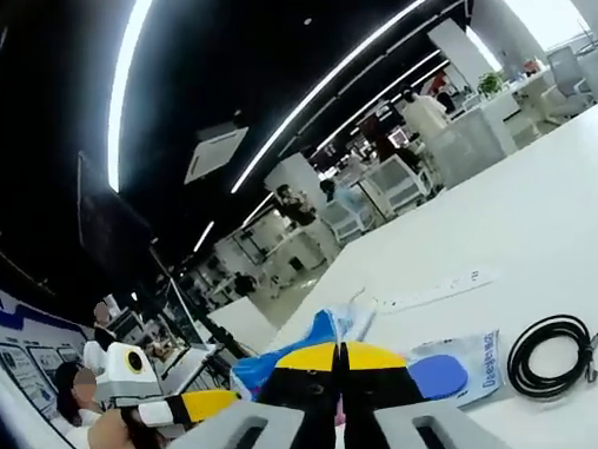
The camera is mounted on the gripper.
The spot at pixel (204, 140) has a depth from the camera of 114.7in.
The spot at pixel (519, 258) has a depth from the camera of 11.8in.
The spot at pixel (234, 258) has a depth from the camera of 204.2in.
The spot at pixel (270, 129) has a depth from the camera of 167.8in.
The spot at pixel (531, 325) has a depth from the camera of 7.4in.
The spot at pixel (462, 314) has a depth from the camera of 12.7in.
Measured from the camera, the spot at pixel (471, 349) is 9.5in away.
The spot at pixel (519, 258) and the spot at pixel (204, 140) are 128.7in apart.
